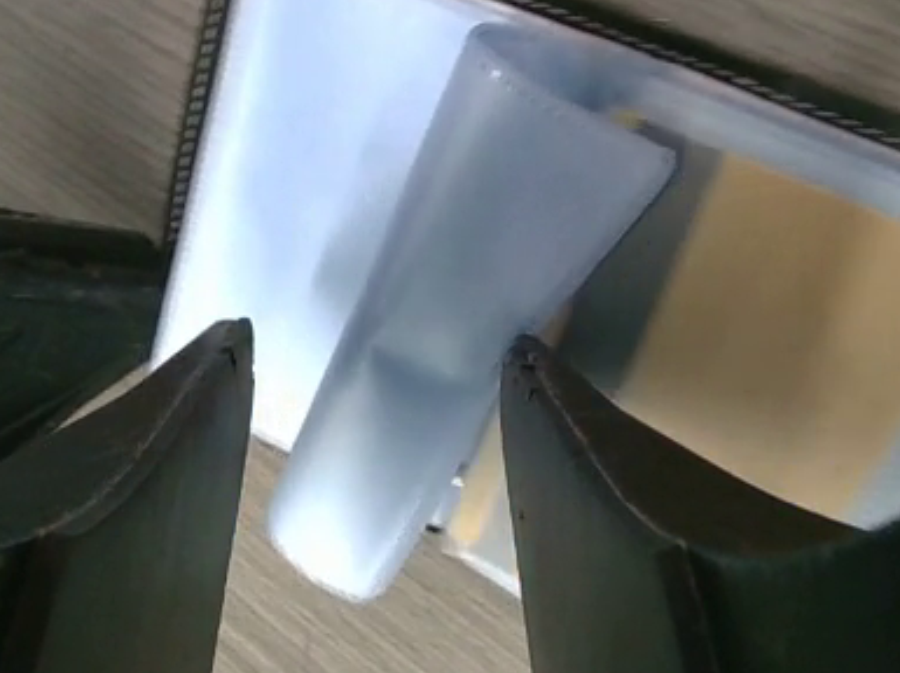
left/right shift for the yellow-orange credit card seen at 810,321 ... right: 6.3 centimetres
